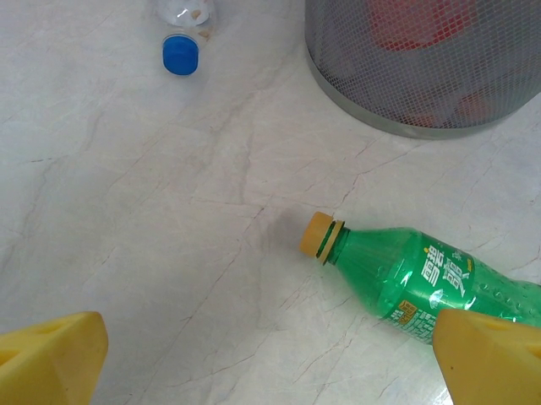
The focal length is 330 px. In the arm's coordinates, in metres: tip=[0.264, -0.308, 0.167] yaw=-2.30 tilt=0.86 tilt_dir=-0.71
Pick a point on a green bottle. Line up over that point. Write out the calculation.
Green bottle: pixel (408, 276)
Where the gripper would land: (271, 339)
Error right in the picture ~ 0.076 m
Error up in the picture ~ 0.030 m
Picture right, in the arm's axes = (cos(yaw), sin(yaw)) = (cos(-2.30), sin(-2.30)) = (-0.666, -0.746)
Picture up, in the arm's axes = (-sin(yaw), cos(yaw)) = (0.746, -0.666)
Move = error right * picture right + error up * picture up = 0.076 * (-0.666, -0.746) + 0.030 * (0.746, -0.666) = (-0.028, -0.077) m
Target = tip + move = (0.264, -0.308) + (-0.028, -0.077) = (0.236, -0.385) m
Length of the move = sqrt((-0.028)**2 + (-0.077)**2) = 0.082 m
Already lined up (within 0.02 m)? 0.082 >= 0.02, so no
